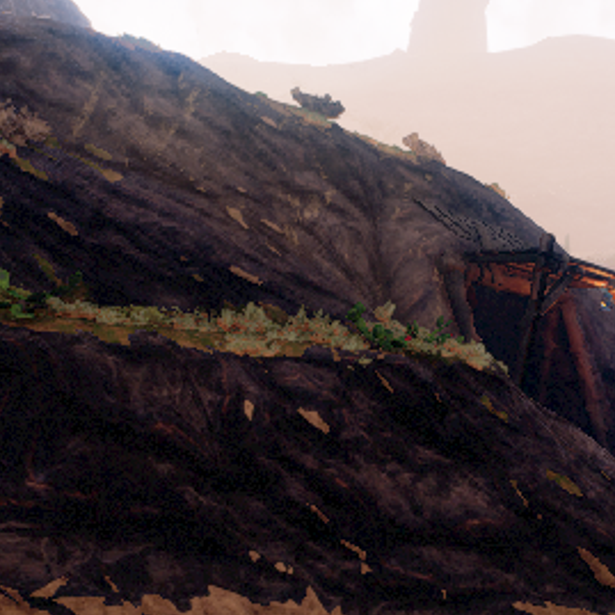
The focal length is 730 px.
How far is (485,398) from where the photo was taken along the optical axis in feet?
29.3

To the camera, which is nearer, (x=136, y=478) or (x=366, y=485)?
(x=136, y=478)

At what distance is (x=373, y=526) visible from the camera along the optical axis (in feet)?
22.1

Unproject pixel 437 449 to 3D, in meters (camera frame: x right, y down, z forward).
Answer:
(1.47, 1.60, 7.92)

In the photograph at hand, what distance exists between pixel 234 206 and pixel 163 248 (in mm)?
2917

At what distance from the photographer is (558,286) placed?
15124 millimetres

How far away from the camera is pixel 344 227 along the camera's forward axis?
50.2ft

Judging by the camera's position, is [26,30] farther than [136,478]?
Yes

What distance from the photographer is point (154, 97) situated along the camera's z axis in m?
15.3

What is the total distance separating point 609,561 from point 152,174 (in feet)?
31.7

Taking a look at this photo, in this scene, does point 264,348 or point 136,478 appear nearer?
point 136,478

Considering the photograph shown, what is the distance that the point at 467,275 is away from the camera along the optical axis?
53.6 ft

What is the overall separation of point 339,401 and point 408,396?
0.86 m

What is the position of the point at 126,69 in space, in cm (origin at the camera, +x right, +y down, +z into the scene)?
(-335, -440, 1537)

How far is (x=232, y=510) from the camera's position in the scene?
6383 millimetres

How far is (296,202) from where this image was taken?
587 inches

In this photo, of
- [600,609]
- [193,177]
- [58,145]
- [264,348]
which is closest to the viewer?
[600,609]

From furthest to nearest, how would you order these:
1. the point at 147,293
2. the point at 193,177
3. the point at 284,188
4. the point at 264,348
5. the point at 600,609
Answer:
the point at 284,188, the point at 193,177, the point at 147,293, the point at 264,348, the point at 600,609

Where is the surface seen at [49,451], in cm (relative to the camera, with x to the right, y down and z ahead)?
(-209, 122, 616)

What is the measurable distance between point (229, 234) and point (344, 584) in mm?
7437

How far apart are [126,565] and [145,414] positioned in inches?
59.4

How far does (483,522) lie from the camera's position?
717 cm

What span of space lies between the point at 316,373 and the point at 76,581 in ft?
11.8
